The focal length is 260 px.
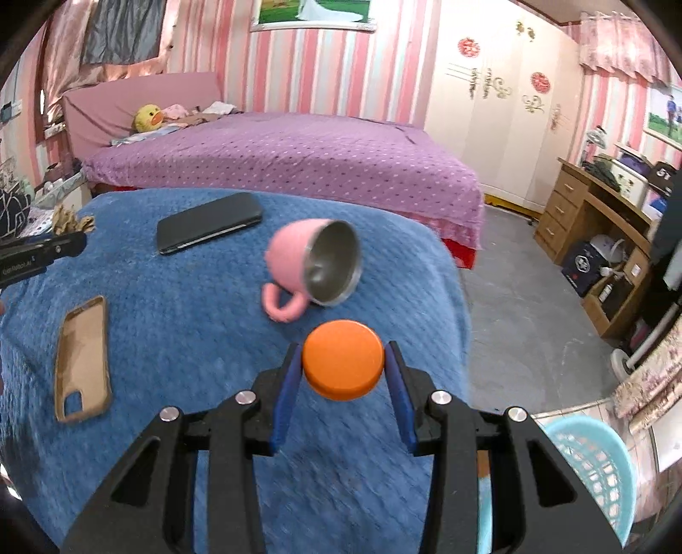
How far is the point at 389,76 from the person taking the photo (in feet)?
6.71

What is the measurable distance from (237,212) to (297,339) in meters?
0.22

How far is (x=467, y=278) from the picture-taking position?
1184 mm

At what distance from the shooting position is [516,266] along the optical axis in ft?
4.43

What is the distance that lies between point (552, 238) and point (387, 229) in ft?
6.37

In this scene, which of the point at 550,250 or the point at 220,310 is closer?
the point at 220,310

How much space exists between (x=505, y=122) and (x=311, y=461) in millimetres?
2584

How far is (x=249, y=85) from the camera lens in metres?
2.18

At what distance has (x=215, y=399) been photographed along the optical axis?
163 millimetres

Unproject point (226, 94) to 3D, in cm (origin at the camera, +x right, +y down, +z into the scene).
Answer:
(-131.7, -211.4, 223.6)

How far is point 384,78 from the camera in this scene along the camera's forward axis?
81.28 inches

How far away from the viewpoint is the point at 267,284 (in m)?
0.25

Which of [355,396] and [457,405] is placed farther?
[355,396]

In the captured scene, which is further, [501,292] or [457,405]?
[501,292]

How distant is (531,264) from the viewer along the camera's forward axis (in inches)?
55.35

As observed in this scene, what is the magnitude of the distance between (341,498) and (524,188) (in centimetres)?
276.6

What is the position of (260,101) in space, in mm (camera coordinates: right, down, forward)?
(-898, -1967, 2304)

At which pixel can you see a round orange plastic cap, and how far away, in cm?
(343, 365), 11.4 cm

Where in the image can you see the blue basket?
(597, 465)
